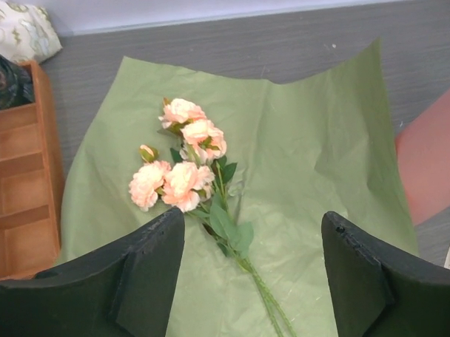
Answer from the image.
Operator: Suppose the robot wants the wooden tray at (2, 192) dead centre in its view. Should it rotate the camera right or left?
Robot: Left
Operator: Is the flower at (146, 182) less or more of a hazard to an arm working on the right side of the view than to one on the left?
Robot: Less
Operator: Which way should the gripper drift, right or left, to bump into the wooden tray at (2, 192)?
Robot: Left
